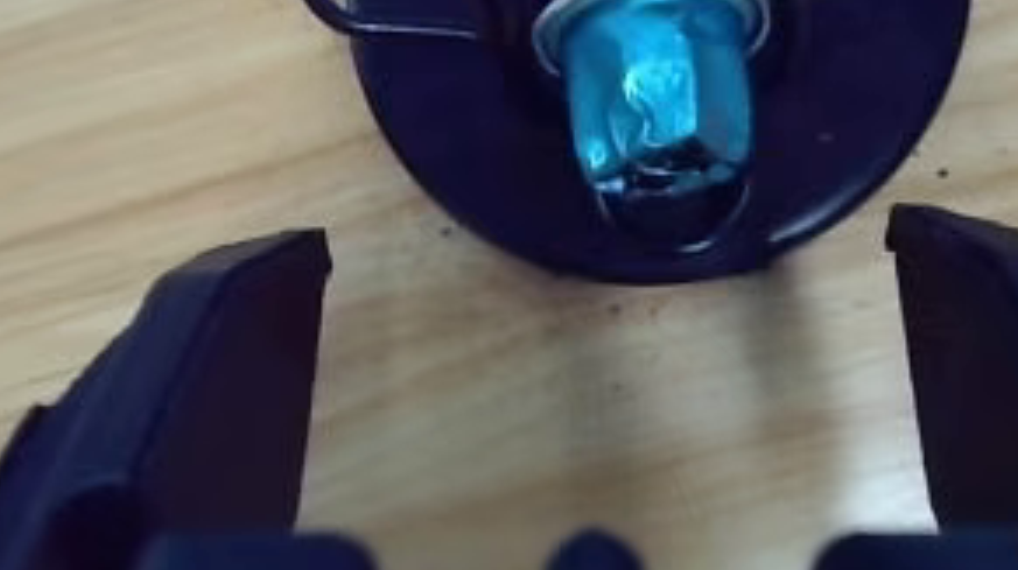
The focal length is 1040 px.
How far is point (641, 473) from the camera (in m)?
0.178
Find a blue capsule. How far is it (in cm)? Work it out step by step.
Location: (652, 103)
Edges: (568, 103), (747, 69)
Size in pixels = √((747 − 568)² + (103 − 69)²) = 182 px
True size ≈ 2.7 cm
Distance from the camera = focal length × true size ÷ size in pixels = 1040 × 2.7 ÷ 182 = 15.4 cm
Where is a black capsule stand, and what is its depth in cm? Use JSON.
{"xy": [491, 155], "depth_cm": 18.3}
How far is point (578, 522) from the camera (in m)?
0.178
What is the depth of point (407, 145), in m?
0.186
